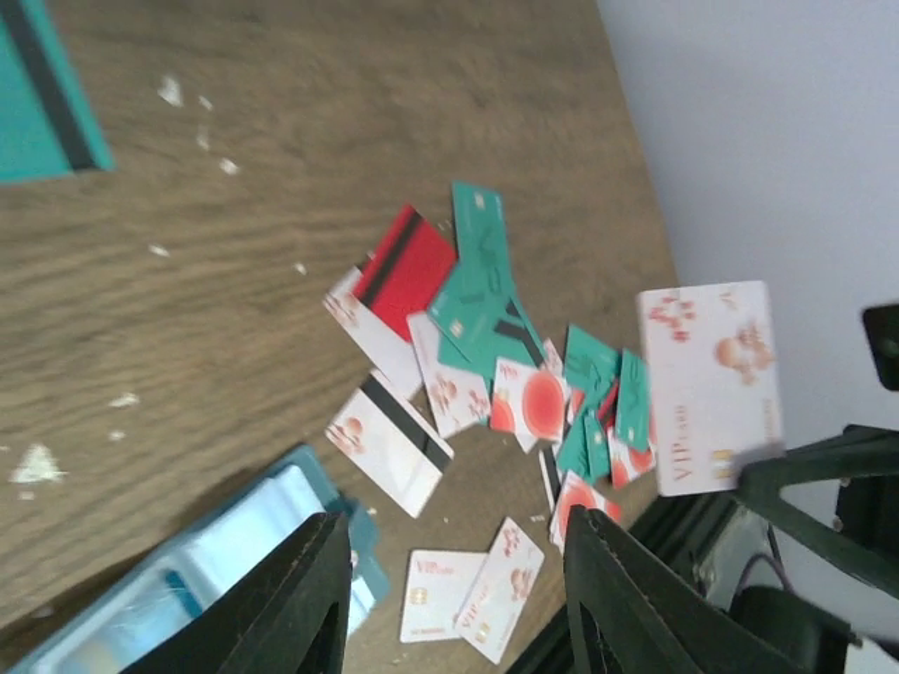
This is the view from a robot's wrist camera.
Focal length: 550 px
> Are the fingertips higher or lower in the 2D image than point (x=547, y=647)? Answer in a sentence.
The fingertips are higher in the 2D image.
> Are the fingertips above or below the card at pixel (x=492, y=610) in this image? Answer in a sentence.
The fingertips appear above the card at pixel (x=492, y=610) in the image.
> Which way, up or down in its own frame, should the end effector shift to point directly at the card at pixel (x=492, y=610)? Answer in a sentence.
To aim directly at the card at pixel (x=492, y=610), the end effector must shift, in its own frame, down.
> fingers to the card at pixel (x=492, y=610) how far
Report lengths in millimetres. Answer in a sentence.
The card at pixel (x=492, y=610) lies roughly 329 millimetres from the fingertips.
